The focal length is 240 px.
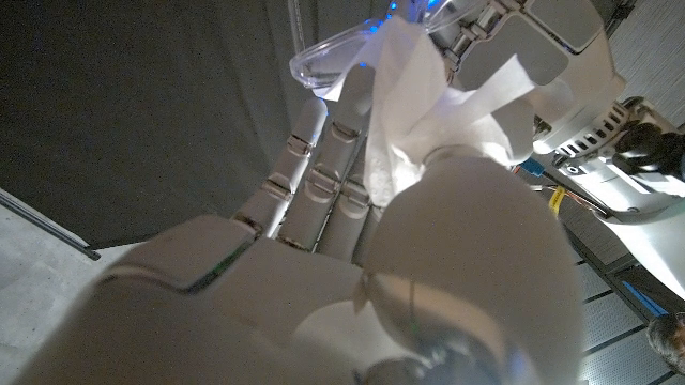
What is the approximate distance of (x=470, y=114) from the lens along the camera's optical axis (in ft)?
0.311

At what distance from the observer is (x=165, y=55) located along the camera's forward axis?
43.8cm

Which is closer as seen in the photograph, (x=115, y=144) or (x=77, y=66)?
(x=77, y=66)

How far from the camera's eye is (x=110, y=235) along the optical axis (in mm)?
732

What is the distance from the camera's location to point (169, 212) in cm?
72.1

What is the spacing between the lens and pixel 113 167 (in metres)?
0.574

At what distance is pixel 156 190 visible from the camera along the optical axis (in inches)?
25.65

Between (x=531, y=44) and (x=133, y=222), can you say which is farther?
(x=133, y=222)

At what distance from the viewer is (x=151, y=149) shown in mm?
562

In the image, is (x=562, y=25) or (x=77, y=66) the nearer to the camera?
(x=562, y=25)

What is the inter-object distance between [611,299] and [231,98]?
2.477 meters

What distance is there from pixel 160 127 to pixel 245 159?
190mm

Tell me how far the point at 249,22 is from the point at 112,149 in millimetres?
417

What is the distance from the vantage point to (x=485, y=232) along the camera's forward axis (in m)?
0.057

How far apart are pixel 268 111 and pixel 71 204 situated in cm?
57.3

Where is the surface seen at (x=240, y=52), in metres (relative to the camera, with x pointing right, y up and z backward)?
(-0.207, 0.266, -0.464)

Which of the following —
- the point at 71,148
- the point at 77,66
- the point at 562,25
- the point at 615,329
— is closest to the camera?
the point at 562,25

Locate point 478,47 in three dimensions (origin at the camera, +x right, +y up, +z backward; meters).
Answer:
(0.091, 0.097, -0.163)

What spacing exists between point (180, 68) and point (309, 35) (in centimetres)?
25.7

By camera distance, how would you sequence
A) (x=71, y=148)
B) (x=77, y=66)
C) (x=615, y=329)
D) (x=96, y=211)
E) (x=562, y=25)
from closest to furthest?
(x=562, y=25) → (x=77, y=66) → (x=71, y=148) → (x=96, y=211) → (x=615, y=329)

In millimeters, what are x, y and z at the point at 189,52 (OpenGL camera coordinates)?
(-293, 256, -445)

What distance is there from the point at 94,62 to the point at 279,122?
331mm

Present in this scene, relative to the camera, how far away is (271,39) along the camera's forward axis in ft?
1.510
